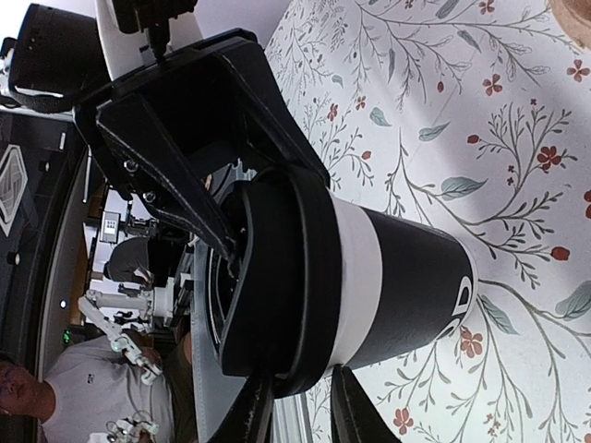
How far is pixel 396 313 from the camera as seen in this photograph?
0.352 feet

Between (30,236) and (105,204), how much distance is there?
57.83 inches

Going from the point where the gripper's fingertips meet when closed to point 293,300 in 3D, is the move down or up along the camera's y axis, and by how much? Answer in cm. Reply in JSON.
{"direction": "up", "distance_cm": 2.9}

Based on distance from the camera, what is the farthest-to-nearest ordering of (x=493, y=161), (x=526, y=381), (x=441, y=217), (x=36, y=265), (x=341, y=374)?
(x=36, y=265) → (x=441, y=217) → (x=493, y=161) → (x=526, y=381) → (x=341, y=374)

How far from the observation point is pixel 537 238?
120mm

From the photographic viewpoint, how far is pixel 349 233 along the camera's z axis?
0.100 metres

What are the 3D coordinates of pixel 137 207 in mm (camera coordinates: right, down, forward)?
(-1925, -147, 3464)

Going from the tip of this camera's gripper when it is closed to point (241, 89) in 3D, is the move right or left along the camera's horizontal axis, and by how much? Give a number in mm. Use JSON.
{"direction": "left", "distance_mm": 25}

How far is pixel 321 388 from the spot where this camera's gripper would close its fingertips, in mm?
186

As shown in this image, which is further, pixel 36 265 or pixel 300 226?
pixel 36 265

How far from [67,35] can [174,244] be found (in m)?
3.481

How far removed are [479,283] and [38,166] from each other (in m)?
5.510

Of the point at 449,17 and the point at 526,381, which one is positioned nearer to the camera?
the point at 526,381

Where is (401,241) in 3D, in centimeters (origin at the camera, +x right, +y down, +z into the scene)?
(4.1, 0.9, 11.8)

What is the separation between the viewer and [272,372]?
0.298 ft

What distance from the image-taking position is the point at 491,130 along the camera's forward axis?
149 millimetres

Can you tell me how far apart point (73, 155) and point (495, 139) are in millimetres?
5988

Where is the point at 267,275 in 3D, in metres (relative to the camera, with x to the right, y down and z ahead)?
(-0.008, 0.016, 0.088)

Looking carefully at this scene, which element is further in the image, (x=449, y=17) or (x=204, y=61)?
(x=449, y=17)

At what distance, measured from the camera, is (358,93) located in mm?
269

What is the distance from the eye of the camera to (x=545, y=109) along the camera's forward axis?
0.119 meters

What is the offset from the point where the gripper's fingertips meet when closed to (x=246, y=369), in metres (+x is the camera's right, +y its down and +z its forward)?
(-0.018, -0.004, 0.000)

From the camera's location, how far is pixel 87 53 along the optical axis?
0.461 ft

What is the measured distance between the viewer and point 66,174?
168.07 inches

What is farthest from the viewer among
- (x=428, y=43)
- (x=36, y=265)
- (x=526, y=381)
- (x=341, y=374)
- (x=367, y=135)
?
(x=36, y=265)

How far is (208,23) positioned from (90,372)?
1.214m

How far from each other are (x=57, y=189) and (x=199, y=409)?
5.043 m
